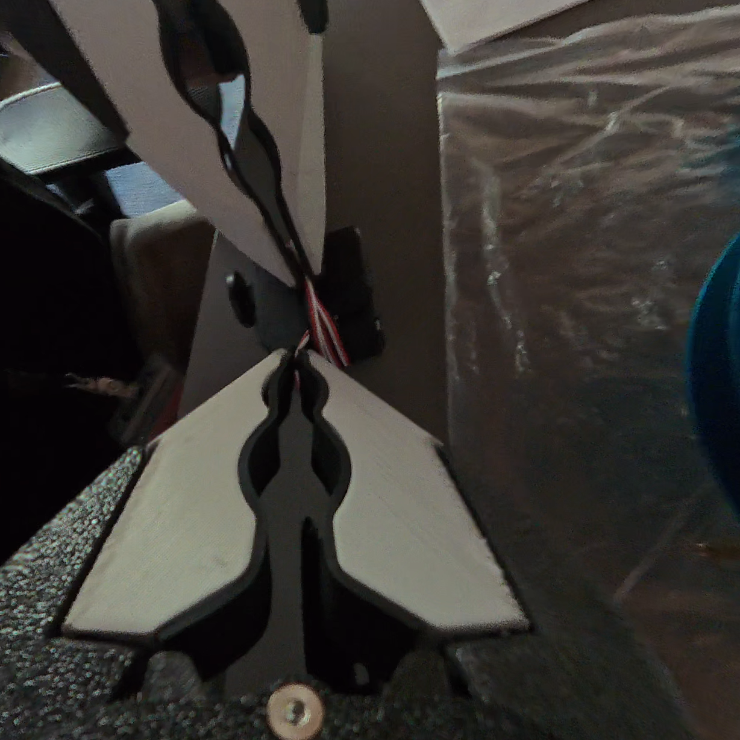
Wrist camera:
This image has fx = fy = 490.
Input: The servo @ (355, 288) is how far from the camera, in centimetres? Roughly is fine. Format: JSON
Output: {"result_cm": 17}
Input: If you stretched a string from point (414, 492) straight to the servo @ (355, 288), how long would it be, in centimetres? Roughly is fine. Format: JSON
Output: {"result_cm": 10}
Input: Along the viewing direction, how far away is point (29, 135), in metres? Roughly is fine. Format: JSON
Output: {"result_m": 0.41}
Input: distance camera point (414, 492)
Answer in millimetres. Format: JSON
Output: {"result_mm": 85}
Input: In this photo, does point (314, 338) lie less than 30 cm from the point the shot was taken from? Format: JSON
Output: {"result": true}
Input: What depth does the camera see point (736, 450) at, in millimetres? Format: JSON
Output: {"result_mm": 109}
